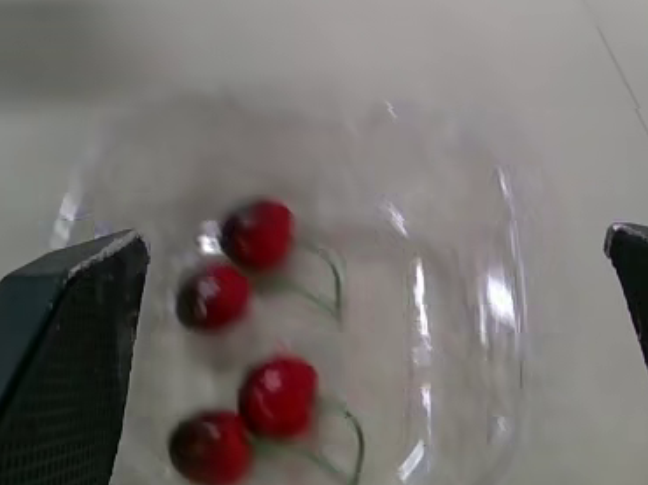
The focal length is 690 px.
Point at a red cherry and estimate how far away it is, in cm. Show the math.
Pixel: (211, 450)
Edge pixels: (169, 449), (251, 449)
Apparent size = 251 - 169 = 82 px
True size ≈ 3.0 cm
Distance = focal length × true size / apparent size = 690 × 3.0 / 82 = 25.2 cm
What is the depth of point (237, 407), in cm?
26.1
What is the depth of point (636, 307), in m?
0.096
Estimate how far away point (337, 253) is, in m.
0.308
